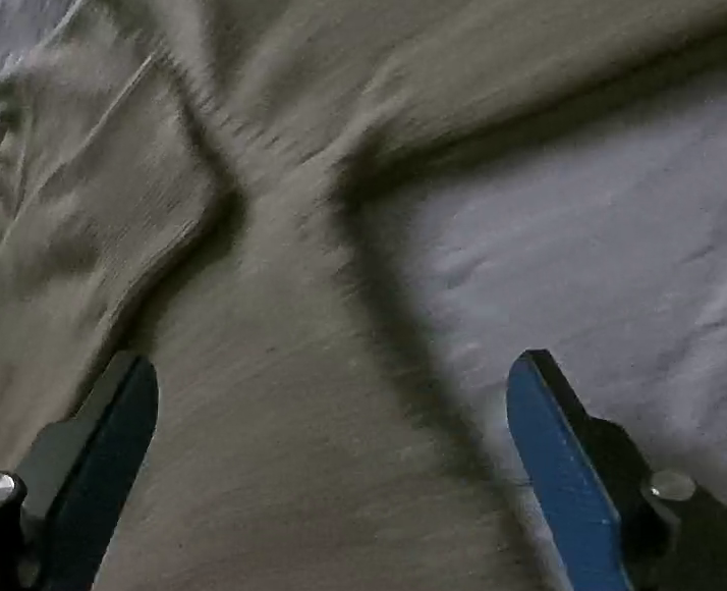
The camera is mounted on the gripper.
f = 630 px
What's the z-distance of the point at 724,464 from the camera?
approximately 11.3 cm
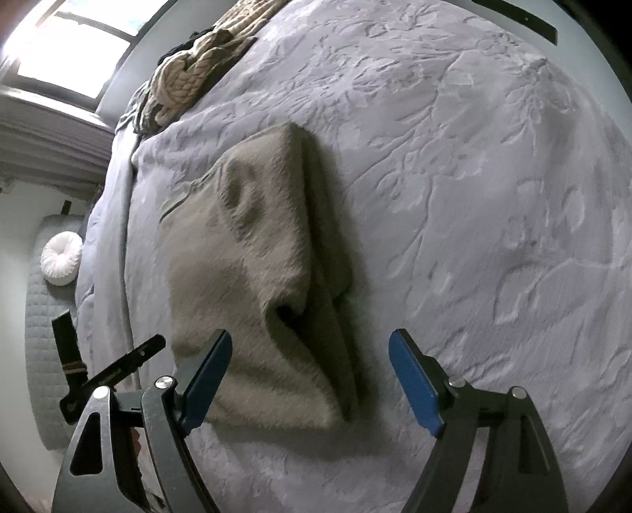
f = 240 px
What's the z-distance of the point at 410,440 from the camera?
approximately 11.9 cm
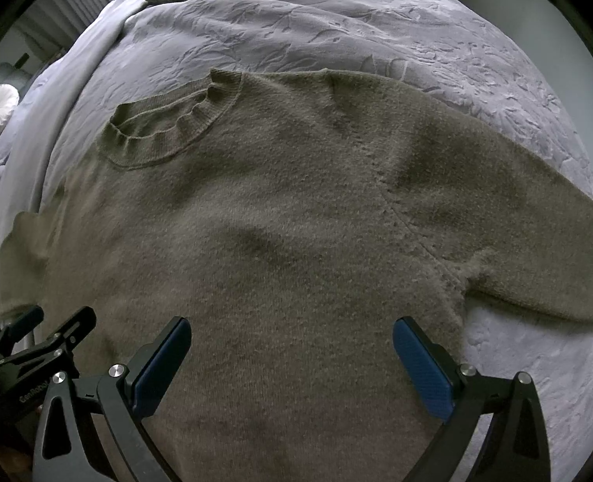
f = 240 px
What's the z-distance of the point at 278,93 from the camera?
approximately 16.5 cm
